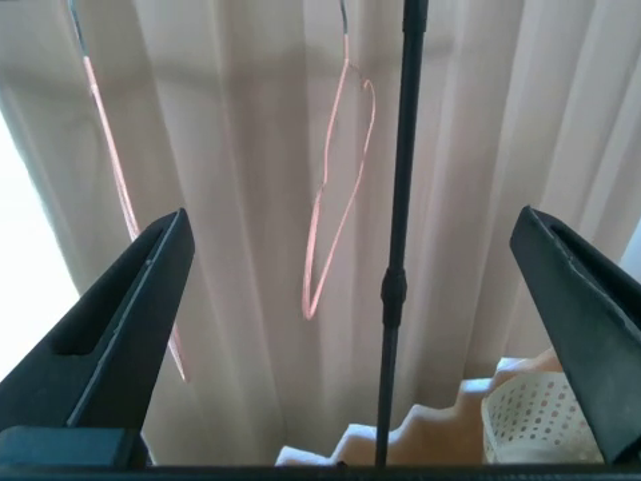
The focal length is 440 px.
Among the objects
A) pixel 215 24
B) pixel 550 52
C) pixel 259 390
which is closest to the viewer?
pixel 215 24

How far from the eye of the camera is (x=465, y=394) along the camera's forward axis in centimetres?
129.3

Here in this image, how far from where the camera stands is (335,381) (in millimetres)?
1029

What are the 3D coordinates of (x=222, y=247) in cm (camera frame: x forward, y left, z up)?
(74.0, 16.7, -1.2)

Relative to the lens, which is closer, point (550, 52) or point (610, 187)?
point (550, 52)

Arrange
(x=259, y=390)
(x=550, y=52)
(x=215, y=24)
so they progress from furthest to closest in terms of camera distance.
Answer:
1. (x=259, y=390)
2. (x=550, y=52)
3. (x=215, y=24)

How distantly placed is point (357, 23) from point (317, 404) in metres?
0.834

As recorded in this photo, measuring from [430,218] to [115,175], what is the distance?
0.555 metres

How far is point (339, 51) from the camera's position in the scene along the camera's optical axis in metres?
0.616

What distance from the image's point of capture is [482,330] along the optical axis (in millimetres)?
1142

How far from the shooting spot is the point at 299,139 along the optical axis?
2.222ft

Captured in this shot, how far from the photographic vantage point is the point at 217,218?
70.7cm

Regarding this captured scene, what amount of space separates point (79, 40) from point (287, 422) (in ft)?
3.082

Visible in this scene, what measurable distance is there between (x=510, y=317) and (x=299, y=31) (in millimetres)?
909

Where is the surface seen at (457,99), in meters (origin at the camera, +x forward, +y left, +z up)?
(0.730, -0.230, 0.238)

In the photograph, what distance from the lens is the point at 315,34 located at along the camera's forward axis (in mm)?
586

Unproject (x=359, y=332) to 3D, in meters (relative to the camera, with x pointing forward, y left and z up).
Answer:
(0.974, -0.086, -0.203)

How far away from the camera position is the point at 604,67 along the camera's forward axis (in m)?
0.809

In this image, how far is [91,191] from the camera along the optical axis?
0.619 meters

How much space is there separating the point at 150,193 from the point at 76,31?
226 millimetres

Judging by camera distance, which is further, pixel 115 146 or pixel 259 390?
pixel 259 390

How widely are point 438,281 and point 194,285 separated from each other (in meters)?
0.510

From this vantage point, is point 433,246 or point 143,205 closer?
point 143,205
